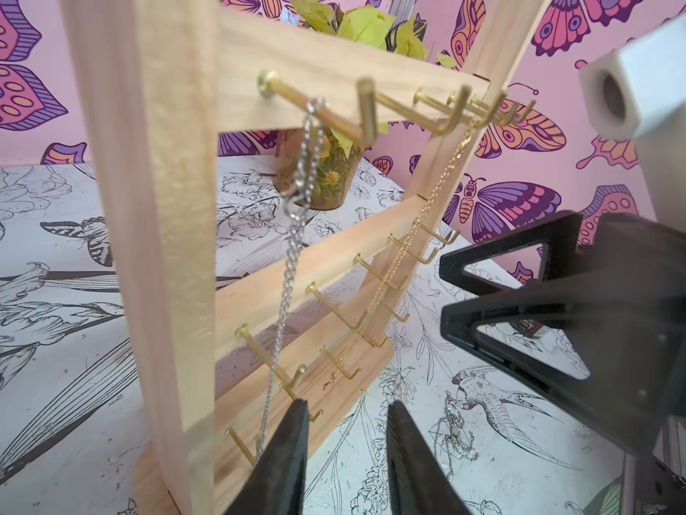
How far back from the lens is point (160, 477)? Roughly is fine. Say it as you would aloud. Twenty centimetres
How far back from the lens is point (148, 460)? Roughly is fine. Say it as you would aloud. Twenty-one centimetres
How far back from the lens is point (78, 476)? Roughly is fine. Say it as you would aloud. Twenty centimetres
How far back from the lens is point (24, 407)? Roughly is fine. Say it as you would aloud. Twenty-two centimetres
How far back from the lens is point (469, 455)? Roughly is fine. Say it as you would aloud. Twenty-nine centimetres
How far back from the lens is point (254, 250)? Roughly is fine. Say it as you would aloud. Forty centimetres
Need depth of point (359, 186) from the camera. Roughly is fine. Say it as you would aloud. Sixty-four centimetres
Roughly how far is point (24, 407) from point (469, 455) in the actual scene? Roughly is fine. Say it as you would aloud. Thirty-eight centimetres
